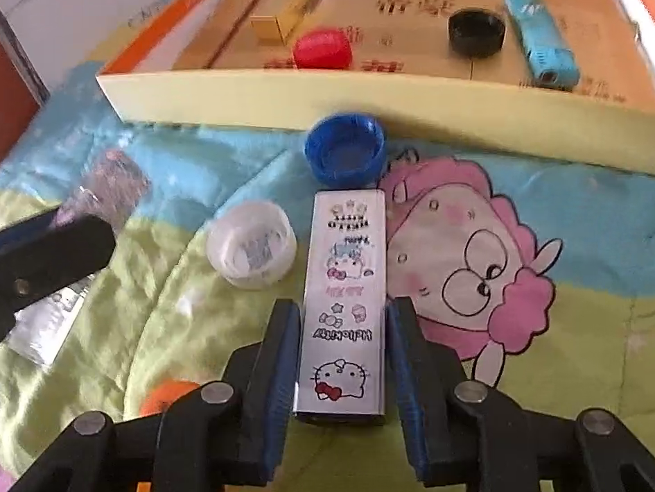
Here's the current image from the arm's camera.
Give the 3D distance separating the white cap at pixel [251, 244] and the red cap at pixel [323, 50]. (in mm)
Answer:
About 110 mm.
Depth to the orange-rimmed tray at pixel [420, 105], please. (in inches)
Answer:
About 6.1 in.
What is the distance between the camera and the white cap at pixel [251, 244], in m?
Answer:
About 0.144 m.
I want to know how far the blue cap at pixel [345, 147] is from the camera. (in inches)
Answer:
About 6.6 in.
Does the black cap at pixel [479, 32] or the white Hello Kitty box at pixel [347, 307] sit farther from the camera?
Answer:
The black cap.
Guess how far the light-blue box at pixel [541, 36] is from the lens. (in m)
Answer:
About 0.188 m.
